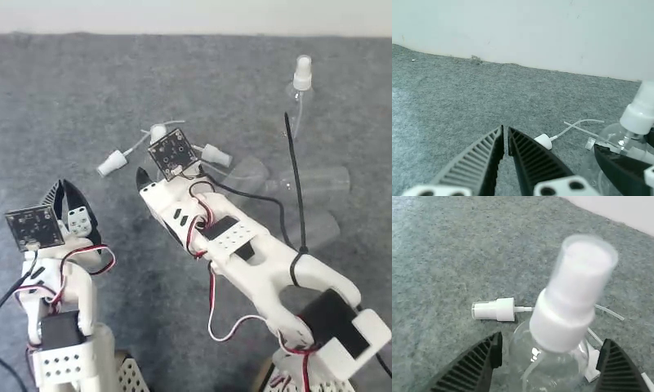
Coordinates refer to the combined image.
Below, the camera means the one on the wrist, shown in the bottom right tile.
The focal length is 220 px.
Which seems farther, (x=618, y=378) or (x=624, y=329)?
(x=624, y=329)

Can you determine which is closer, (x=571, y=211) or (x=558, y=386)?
(x=558, y=386)

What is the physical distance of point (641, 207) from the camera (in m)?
0.286

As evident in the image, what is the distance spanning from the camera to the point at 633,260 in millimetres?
270

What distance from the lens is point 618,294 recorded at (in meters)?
0.241

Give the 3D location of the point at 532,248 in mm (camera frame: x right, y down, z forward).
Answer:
(13, -59, 282)

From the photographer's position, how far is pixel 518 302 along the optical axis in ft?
0.765

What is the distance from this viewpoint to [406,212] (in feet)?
1.056

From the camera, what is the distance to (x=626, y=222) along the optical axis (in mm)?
306

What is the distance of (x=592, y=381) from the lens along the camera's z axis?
18.5 cm

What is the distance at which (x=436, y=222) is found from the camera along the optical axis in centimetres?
31.0

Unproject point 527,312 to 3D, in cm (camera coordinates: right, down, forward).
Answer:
(0.5, 1.9, 22.6)

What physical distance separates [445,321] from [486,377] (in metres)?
0.126

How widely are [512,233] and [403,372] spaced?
209 millimetres

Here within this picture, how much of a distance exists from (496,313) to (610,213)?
0.222 m

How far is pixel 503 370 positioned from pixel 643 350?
12.8 cm

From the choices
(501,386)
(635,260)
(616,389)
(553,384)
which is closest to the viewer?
(616,389)
